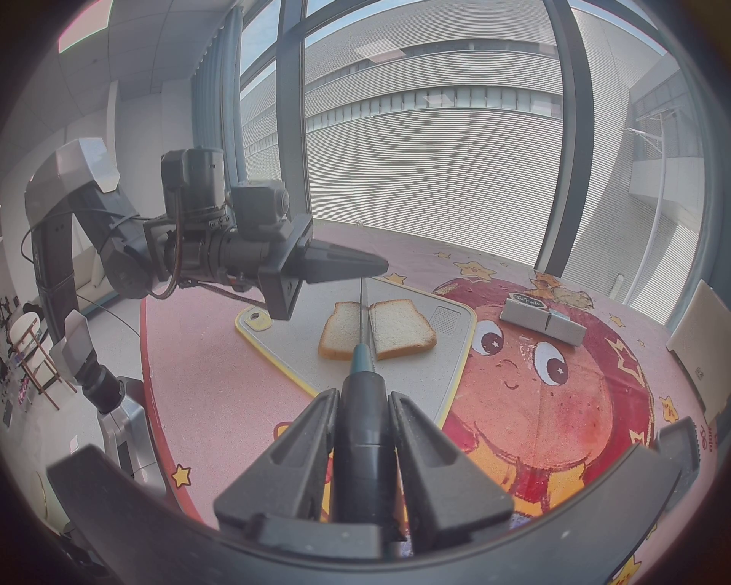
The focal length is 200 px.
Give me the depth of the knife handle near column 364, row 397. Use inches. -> Roughly 2.9in.
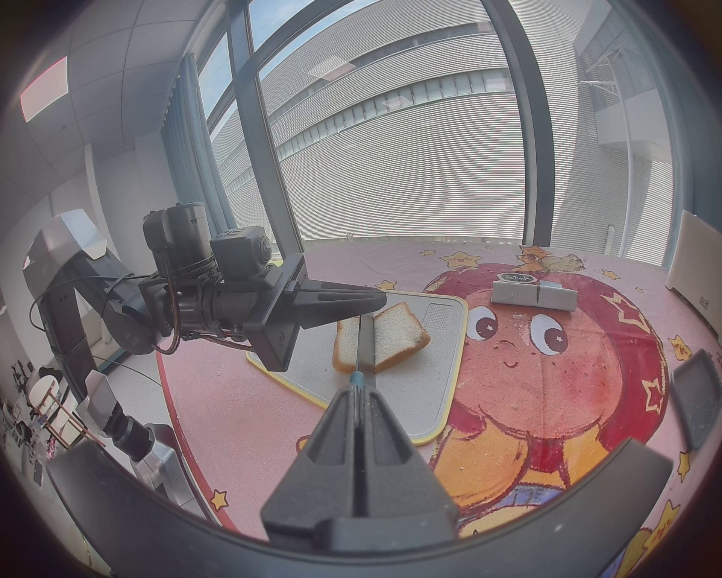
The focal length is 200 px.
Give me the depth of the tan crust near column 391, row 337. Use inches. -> Roughly 7.9in.
